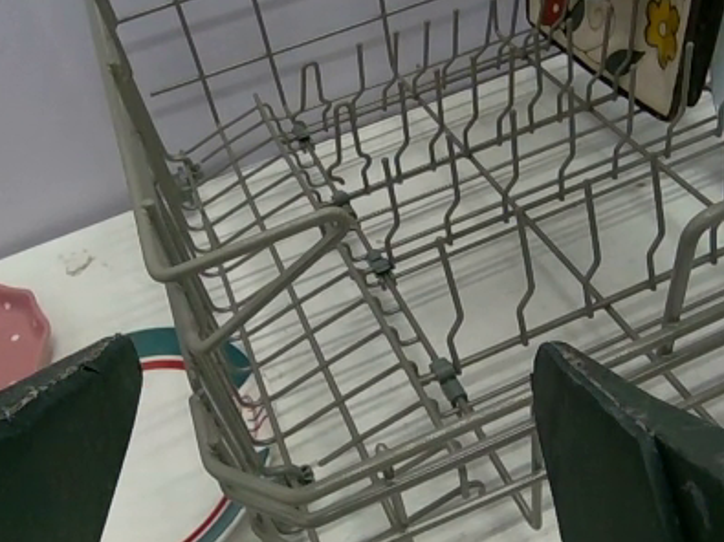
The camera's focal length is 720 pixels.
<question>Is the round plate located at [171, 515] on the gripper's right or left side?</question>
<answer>Left</answer>
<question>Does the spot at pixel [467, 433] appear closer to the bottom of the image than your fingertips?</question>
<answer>Yes</answer>
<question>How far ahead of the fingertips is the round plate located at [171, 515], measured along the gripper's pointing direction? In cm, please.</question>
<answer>7.5 cm</answer>
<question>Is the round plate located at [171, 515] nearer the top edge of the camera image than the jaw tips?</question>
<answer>No</answer>
